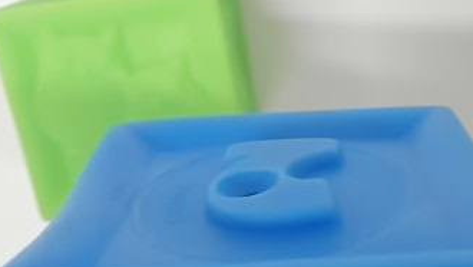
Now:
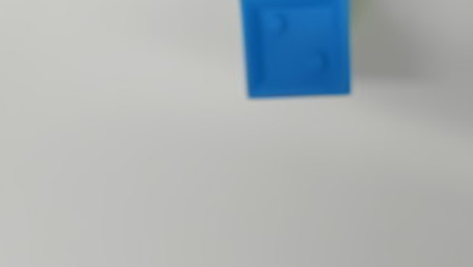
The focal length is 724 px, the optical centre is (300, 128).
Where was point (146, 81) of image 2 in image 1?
out of view
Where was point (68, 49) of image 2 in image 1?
out of view
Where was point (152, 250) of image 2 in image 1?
out of view
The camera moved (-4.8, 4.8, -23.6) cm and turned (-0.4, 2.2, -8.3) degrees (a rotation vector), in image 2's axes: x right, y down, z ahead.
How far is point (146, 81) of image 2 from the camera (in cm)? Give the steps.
Match in image 1: out of view, so can't triangulate
Estimated depth ≈ 48.0 cm
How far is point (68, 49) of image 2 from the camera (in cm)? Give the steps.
Match in image 1: out of view, so can't triangulate
Estimated depth ≈ 47.5 cm
